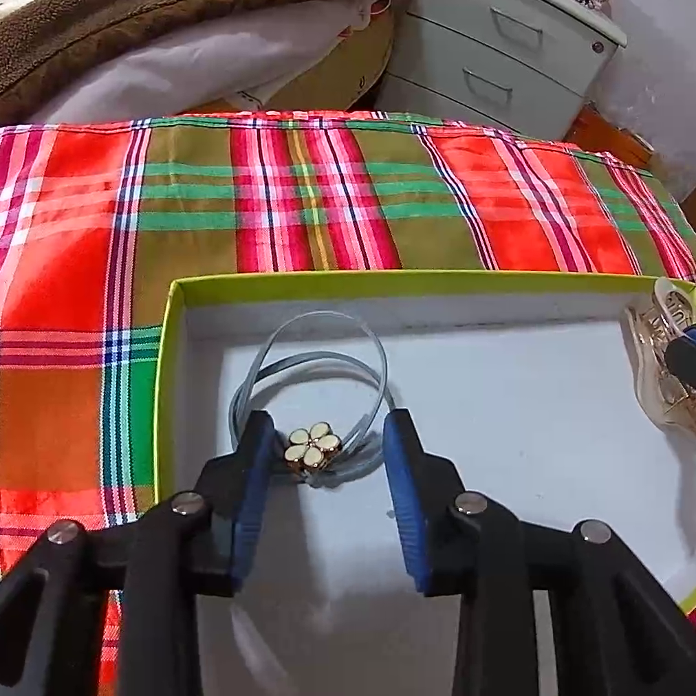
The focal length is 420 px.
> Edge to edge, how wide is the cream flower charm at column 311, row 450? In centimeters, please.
It's about 1.7 centimeters across.
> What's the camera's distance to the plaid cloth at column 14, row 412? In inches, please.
4.4 inches from the camera.
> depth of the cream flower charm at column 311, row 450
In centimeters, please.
About 11.9 centimeters from the camera.
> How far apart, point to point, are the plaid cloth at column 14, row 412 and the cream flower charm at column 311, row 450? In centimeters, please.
It's about 10.1 centimeters.
